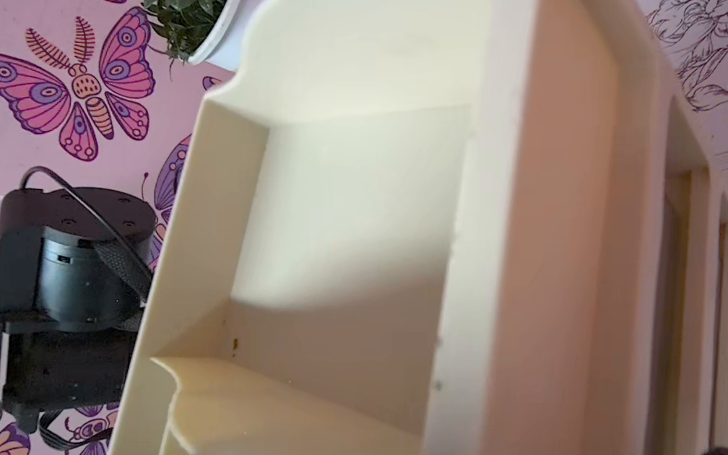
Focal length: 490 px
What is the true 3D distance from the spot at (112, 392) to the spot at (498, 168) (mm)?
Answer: around 337 mm
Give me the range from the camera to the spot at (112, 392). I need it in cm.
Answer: around 34.0 cm
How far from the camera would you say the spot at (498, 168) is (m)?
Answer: around 0.065 m
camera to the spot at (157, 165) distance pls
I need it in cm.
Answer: around 80.0 cm
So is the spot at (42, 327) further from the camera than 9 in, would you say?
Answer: yes
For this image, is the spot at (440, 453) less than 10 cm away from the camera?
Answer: yes
